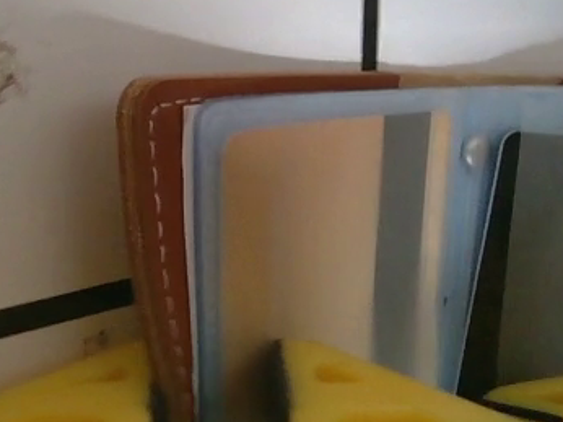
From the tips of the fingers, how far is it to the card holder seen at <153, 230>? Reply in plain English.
The card holder seen at <153, 230> lies roughly 1.3 inches from the fingertips.
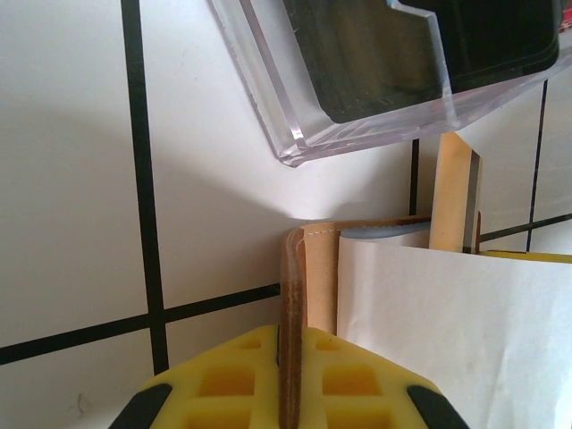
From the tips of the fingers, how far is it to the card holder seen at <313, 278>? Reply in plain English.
The card holder seen at <313, 278> lies roughly 1.0 inches from the fingertips.
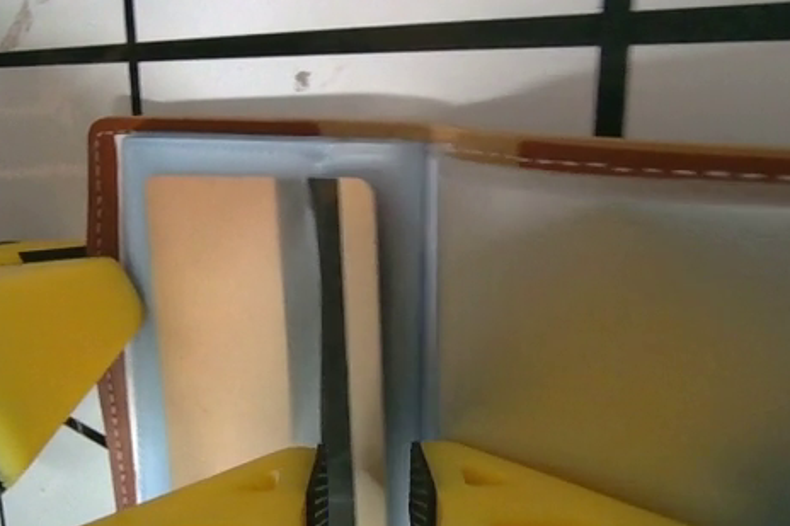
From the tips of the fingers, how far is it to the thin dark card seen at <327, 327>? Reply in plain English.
The thin dark card seen at <327, 327> lies roughly 0.9 inches from the fingertips.
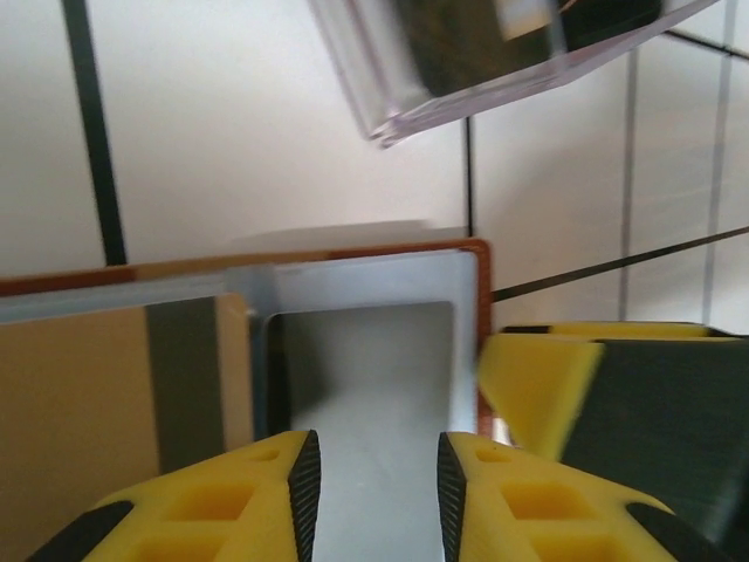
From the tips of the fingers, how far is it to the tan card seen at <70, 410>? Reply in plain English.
The tan card seen at <70, 410> lies roughly 2.2 inches from the fingertips.
